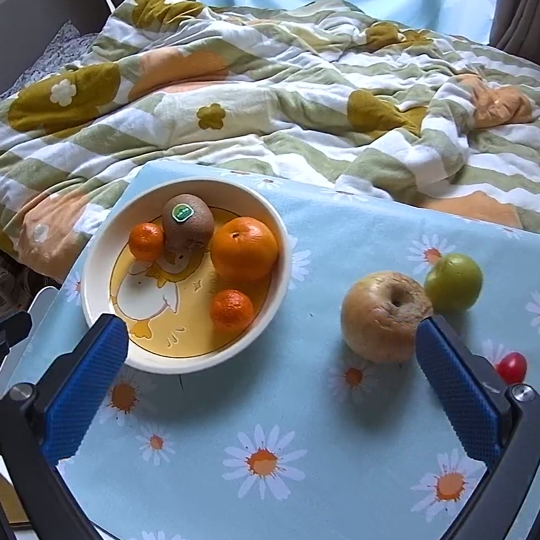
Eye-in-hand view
### Tapping the orange fruit located at x=244, y=245 on its left side as the camera sees it: will that move the orange fruit located at x=244, y=245 away from the red tomato located at x=511, y=368?
a. yes
b. no
b. no

### A hand sweeping in sideways from the right side of the frame would come level with which one first, the smaller green fruit located at x=452, y=285 or the orange fruit located at x=244, y=245?
a. the smaller green fruit
b. the orange fruit
a. the smaller green fruit

### The smaller green fruit located at x=452, y=285 lands on which side, left or right, if the image is flipped side-to-side?
a. left
b. right
a. left

